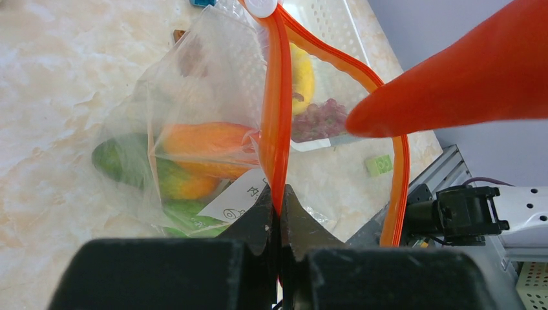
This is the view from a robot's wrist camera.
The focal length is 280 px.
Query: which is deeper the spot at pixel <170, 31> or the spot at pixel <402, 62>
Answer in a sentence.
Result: Between the spot at pixel <170, 31> and the spot at pixel <402, 62>, the greater distance from the camera belongs to the spot at pixel <402, 62>.
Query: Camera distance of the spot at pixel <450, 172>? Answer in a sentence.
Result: Looking through the camera, the spot at pixel <450, 172> is about 65.9 cm away.
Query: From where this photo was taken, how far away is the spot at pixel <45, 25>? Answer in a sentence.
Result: The estimated depth of the spot at pixel <45, 25> from the camera is 29.4 cm.
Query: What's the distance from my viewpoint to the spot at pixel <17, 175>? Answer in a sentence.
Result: The camera sees the spot at pixel <17, 175> at a depth of 24.9 cm.
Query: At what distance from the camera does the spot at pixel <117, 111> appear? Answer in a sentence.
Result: The spot at pixel <117, 111> appears at a camera distance of 30.6 cm.
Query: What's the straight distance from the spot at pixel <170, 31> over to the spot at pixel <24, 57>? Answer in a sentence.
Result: The spot at pixel <170, 31> and the spot at pixel <24, 57> sit about 15.9 cm from each other.
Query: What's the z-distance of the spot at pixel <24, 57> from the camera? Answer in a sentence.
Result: The camera sees the spot at pixel <24, 57> at a depth of 27.6 cm.
